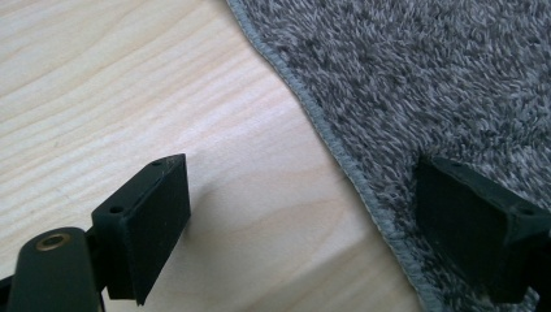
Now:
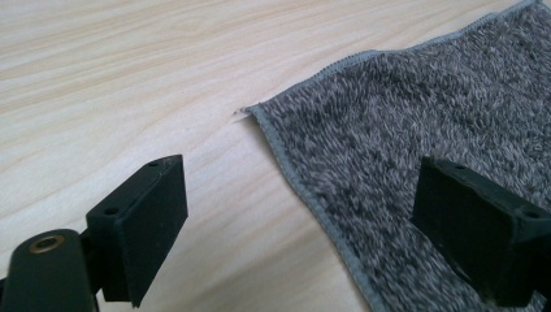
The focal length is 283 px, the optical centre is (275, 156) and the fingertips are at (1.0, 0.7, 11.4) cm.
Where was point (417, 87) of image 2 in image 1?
out of view
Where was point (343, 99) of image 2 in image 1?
out of view
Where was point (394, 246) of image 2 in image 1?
[362, 92]
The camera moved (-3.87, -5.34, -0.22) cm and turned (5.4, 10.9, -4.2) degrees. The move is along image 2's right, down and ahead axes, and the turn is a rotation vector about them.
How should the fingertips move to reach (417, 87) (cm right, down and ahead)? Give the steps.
Same point in image 1: out of view, so can't triangulate
Depth by eye ≈ 15.9 cm
Right of the camera = (x - centre x) * depth / focal length = (417 - 275) * 15.9 / 283 = 8.0 cm
Down from the camera = (y - centre y) * depth / focal length = (87 - 156) * 15.9 / 283 = -3.9 cm
Offset = (right, down, depth) - fingertips = (8.0, -3.9, 15.9) - (1.0, 0.7, 11.4) = (7.0, -4.6, 4.5) cm
Between the fingers? no
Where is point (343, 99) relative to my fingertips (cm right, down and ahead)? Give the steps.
Same point in image 1: out of view, so can't triangulate
Depth by eye ≈ 14.7 cm
Right of the camera = (x - centre x) * depth / focal length = (343 - 275) * 14.7 / 283 = 3.5 cm
Down from the camera = (y - centre y) * depth / focal length = (99 - 156) * 14.7 / 283 = -3.0 cm
Offset = (right, down, depth) - fingertips = (3.5, -3.0, 14.7) - (1.0, 0.7, 11.4) = (2.5, -3.7, 3.3) cm
Between the fingers? no
